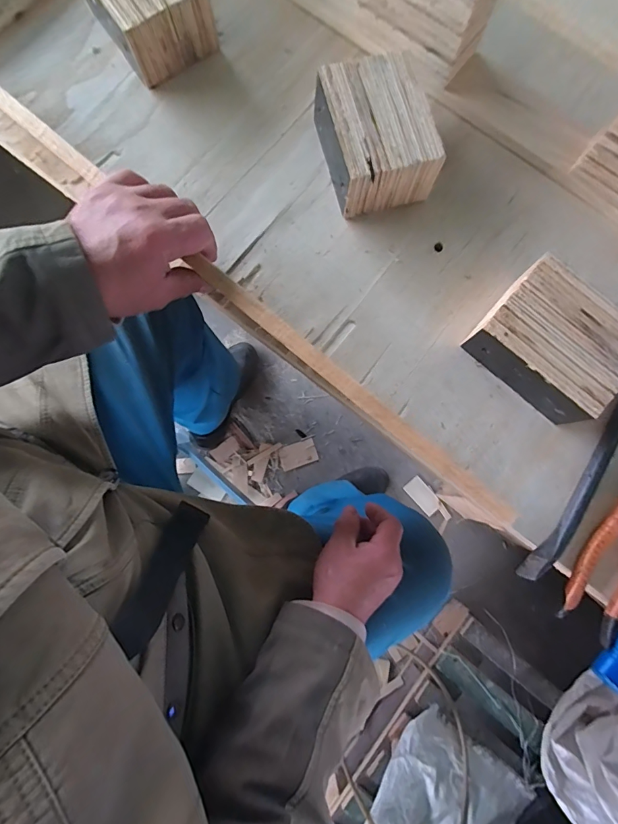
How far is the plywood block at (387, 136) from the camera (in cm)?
41.7
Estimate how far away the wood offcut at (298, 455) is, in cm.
105.6
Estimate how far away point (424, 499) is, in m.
1.036
